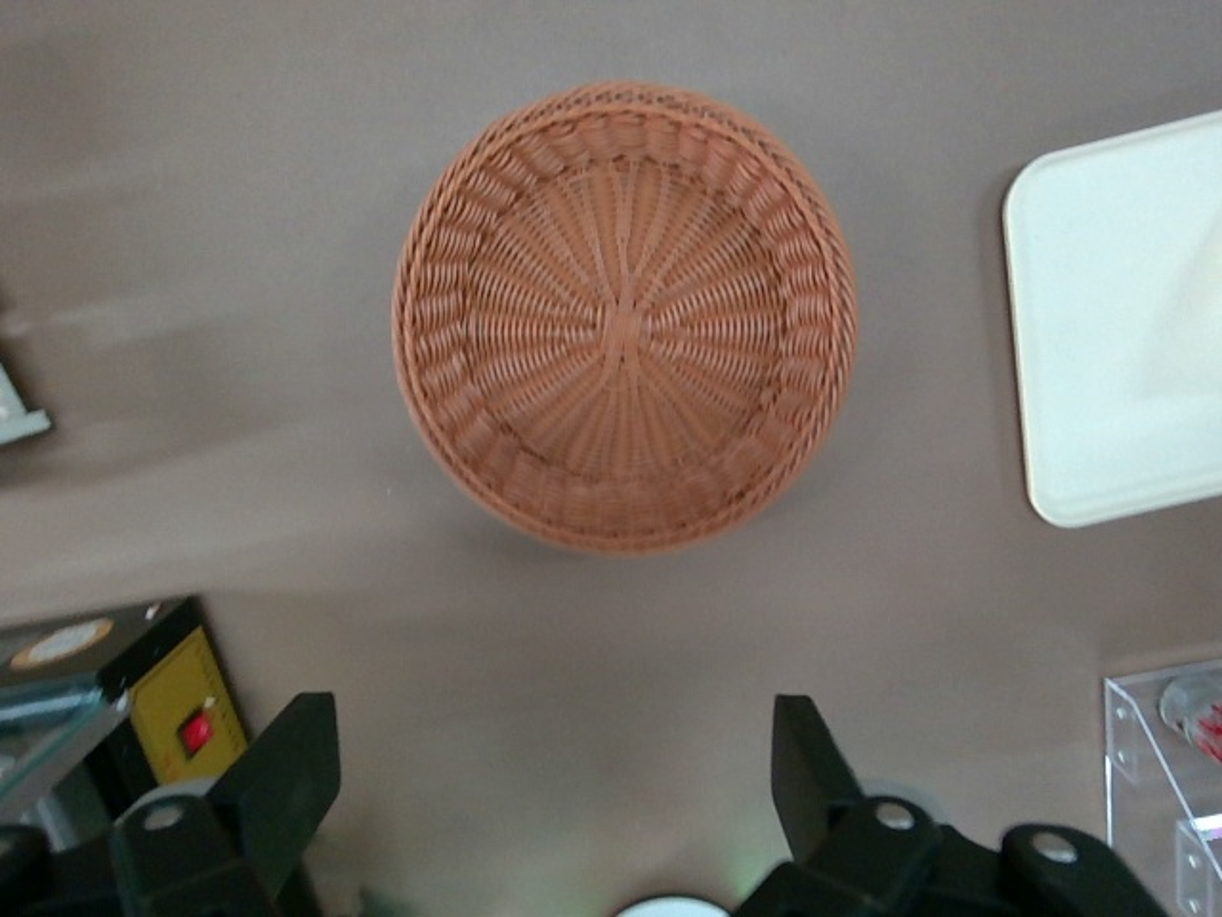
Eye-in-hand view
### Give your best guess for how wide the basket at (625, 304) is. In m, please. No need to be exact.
0.29 m.

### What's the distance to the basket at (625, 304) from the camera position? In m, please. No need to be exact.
0.50 m.

